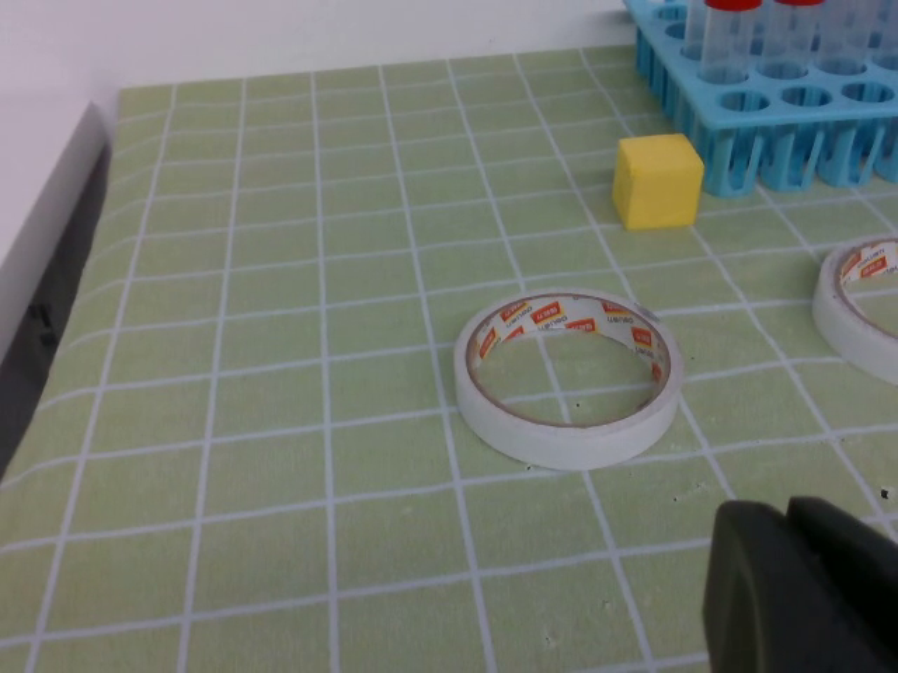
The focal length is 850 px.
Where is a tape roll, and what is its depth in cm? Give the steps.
Position in the image: (547, 445)
Endpoints: (456, 379), (682, 379)
Span in pixels = 682 - 456 = 226 px
True span: about 9.6 cm
Depth = focal length * true span / span in pixels = 850 * 9.6 / 226 = 36.1 cm
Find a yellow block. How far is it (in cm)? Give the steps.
Position in the image: (660, 171)
Endpoints: (655, 136), (661, 226)
Span in pixels = sqrt((661 - 655)^2 + (226 - 136)^2) = 90 px
True span: about 5.1 cm
Depth = focal length * true span / span in pixels = 850 * 5.1 / 90 = 48.2 cm
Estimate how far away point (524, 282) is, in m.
0.46
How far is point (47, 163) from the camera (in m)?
0.58
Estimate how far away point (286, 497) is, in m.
0.34
